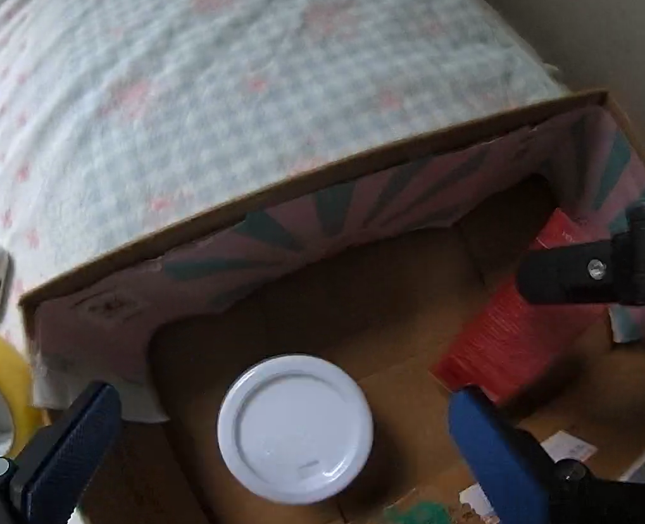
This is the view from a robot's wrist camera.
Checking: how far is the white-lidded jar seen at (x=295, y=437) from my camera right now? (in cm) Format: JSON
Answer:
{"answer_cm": 15.4}
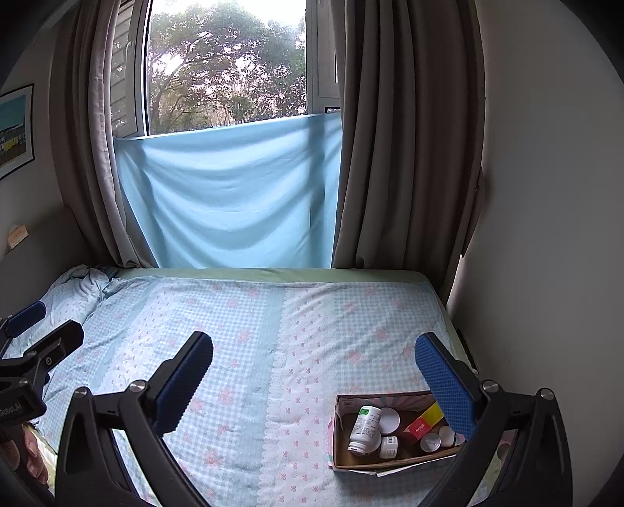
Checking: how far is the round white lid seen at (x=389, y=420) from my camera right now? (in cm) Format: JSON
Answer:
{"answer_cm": 44.9}
